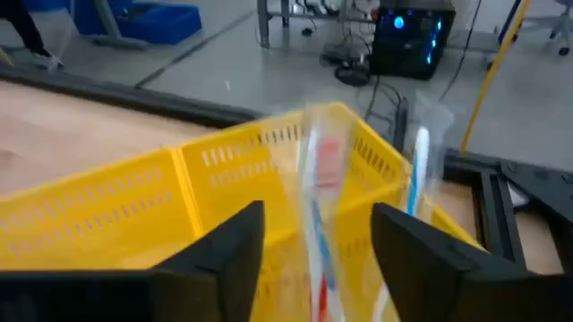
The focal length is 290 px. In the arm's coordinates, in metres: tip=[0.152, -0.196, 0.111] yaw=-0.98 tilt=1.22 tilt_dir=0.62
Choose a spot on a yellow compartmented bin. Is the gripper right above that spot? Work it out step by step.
Yellow compartmented bin: at (116, 217)
Going straight down, the gripper lands at: (316, 290)
Error right in the picture: about -0.161 m
Error up in the picture: about 0.080 m
Picture right, in the arm's axes = (cos(yaw), sin(yaw)) = (cos(-0.98), sin(-0.98)) = (0.557, -0.830)
Picture up, in the arm's axes = (-sin(yaw), cos(yaw)) = (0.830, 0.557)
Move = error right * picture right + error up * picture up = -0.161 * (0.557, -0.830) + 0.080 * (0.830, 0.557) = (-0.023, 0.178) m
Target = tip + move = (0.152, -0.196) + (-0.023, 0.178) = (0.129, -0.018) m
Length of the move = sqrt((-0.023)^2 + 0.178^2) = 0.179 m
Lined up (within 0.02 m)? 0.179 >= 0.02, so no
